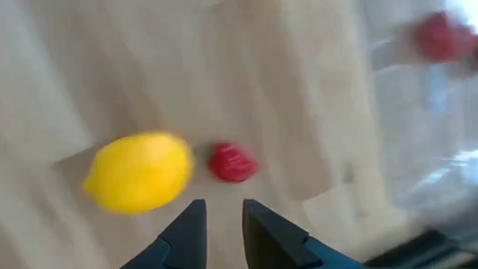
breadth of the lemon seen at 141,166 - 48 mm
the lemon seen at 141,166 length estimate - 73 mm
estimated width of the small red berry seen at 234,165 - 33 mm
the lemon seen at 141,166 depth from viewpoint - 176 mm
